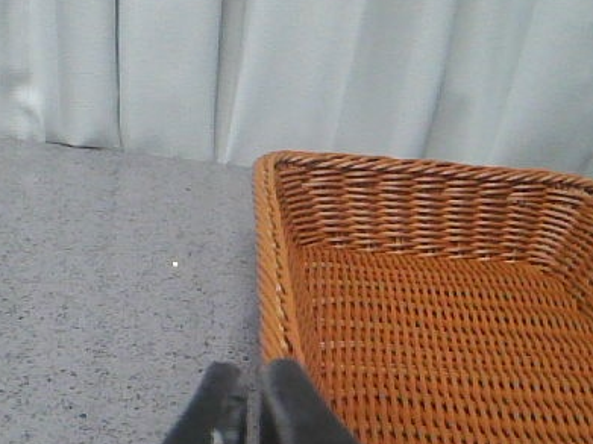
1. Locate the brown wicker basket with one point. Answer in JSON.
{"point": [480, 376]}
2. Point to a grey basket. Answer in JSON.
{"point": null}
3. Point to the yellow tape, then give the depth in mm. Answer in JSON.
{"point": null, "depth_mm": null}
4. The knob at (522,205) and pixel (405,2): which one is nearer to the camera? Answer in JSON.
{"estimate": null}
